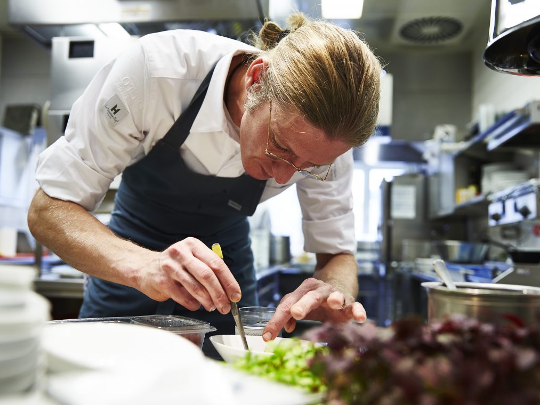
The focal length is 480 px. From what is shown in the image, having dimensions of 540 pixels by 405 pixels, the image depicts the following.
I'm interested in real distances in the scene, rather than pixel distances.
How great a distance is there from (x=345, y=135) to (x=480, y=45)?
5.30 metres

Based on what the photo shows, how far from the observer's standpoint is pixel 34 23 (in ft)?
9.45

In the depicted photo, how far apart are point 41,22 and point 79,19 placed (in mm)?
224

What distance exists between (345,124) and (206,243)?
2.22 feet

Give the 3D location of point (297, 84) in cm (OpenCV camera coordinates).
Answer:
(6, -27, 110)

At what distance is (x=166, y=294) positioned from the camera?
1049 millimetres

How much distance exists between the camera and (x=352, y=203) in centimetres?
169

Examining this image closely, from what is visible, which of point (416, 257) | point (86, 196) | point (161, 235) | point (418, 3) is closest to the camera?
point (86, 196)

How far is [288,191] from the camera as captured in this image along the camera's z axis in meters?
7.74

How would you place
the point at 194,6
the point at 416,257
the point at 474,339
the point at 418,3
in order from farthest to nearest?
the point at 416,257 → the point at 418,3 → the point at 194,6 → the point at 474,339

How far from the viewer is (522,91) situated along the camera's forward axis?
4428 millimetres

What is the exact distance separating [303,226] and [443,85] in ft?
16.7

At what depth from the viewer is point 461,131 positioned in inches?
209

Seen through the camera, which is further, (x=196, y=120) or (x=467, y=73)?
(x=467, y=73)

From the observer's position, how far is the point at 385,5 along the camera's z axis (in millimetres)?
4886

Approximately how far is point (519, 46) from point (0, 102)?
22.0 feet

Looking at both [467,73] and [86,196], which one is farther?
[467,73]

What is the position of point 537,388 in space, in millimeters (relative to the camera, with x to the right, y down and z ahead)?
(238, 166, 427)

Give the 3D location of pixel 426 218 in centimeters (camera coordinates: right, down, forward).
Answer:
(200, 20, 611)

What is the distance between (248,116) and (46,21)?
223cm

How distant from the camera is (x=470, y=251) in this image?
4130 millimetres

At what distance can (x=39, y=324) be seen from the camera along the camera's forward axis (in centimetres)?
51

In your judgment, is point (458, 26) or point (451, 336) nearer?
point (451, 336)
